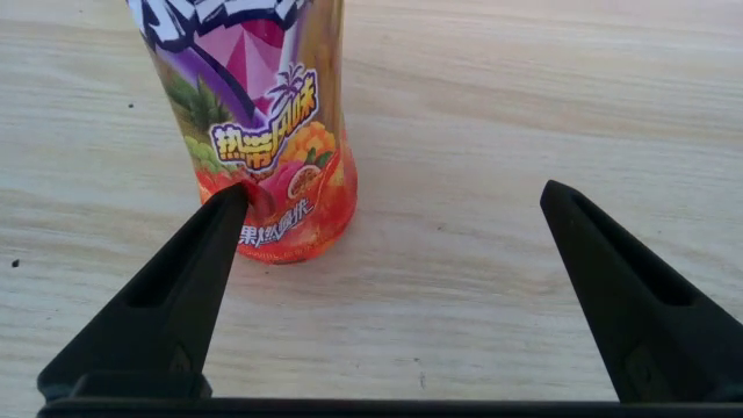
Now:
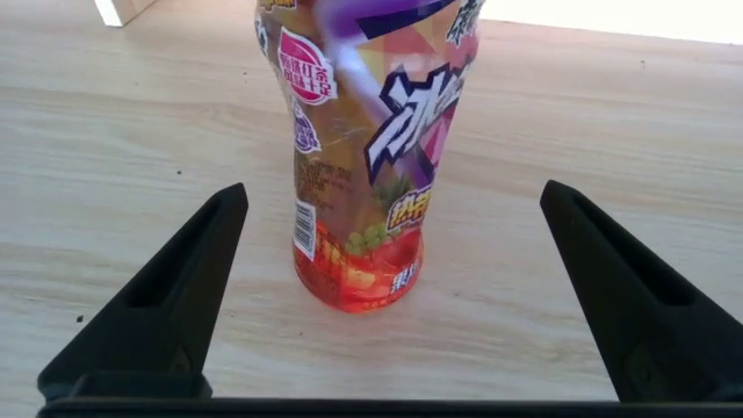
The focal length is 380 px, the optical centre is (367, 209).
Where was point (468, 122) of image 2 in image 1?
[455, 48]
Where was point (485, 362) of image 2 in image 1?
[471, 297]
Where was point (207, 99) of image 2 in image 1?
hidden
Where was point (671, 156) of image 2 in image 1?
[676, 82]
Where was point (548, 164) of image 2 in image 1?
[543, 92]
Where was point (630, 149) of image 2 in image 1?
[632, 75]
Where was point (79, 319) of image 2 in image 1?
[14, 264]
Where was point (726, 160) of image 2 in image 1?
[735, 86]
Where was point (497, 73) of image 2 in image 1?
out of view
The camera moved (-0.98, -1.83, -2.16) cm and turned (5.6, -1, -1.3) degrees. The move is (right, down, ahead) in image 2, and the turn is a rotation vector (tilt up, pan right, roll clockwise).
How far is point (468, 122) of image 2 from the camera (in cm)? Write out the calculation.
In image 1: (455, 48)
Lens distortion: small
With the camera's turn undone = (455, 48) rotated by (-5.6, 1, 1.3) degrees = (462, 92)
Disparity in y = 92 - 122 = -30 px
Pixels from centre = 92 - 209 = -117 px
Depth = (focal length * move down - pixels from centre * move ahead) / disparity = (380 * (-1.83) - (-117) * (-2.16)) / (-30) = (-695.4 - 252.72) / (-30) = -948.12 / (-30) = 31.6 cm
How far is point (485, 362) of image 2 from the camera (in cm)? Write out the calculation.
In image 1: (471, 297)
Lens distortion: small
With the camera's turn undone = (471, 297) rotated by (-5.6, 1, 1.3) degrees = (479, 340)
Disparity in y = 340 - 362 = -22 px
Pixels from centre = 340 - 209 = 131 px
Depth = (focal length * move down - pixels from centre * move ahead) / disparity = (380 * (-1.83) - 131 * (-2.16)) / (-22) = (-695.4 - (-282.96)) / (-22) = -412.44 / (-22) = 18.7 cm
